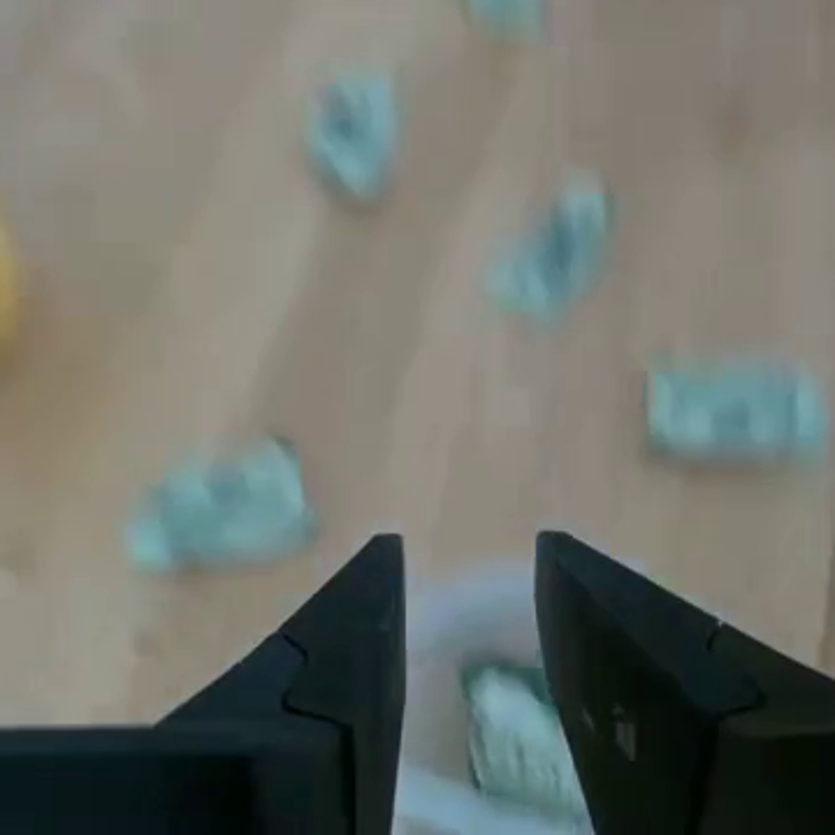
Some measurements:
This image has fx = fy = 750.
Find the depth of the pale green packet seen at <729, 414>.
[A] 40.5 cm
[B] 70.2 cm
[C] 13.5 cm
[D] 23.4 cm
D
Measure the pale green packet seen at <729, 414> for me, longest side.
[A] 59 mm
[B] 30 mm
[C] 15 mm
A
